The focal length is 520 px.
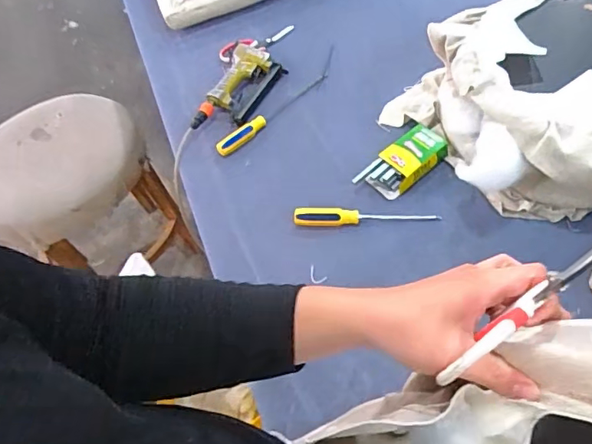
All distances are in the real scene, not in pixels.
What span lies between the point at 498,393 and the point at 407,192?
57.9 cm

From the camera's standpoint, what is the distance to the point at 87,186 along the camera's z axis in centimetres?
146.1

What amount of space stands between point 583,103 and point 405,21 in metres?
0.643

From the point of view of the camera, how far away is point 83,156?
1484 millimetres

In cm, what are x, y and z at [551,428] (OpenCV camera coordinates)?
(24.7, 19.7, 50.2)

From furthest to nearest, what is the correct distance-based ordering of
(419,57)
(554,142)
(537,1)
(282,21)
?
(282,21) → (419,57) → (537,1) → (554,142)

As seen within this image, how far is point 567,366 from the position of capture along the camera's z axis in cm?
35.5

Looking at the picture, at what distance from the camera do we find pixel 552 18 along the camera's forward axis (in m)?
0.944

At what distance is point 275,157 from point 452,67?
15.11 inches

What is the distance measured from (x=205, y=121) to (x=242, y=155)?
4.48 inches

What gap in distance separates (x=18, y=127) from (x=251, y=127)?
0.765 metres

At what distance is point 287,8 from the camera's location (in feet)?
4.516

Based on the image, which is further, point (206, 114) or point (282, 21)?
point (282, 21)

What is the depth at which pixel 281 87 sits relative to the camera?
1.146 metres

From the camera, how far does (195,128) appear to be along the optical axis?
110.2cm

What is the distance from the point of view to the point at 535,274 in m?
0.382

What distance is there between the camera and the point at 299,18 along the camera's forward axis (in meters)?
1.347

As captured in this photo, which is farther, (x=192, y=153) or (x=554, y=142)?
(x=192, y=153)

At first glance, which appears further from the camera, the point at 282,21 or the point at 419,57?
the point at 282,21

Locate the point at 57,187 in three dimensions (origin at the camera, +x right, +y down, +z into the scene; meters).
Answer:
(-0.614, -0.099, 1.447)

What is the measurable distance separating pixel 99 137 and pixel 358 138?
2.679ft

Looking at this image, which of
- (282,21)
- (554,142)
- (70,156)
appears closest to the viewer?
(554,142)

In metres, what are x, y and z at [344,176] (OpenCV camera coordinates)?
(0.091, -0.086, 0.957)
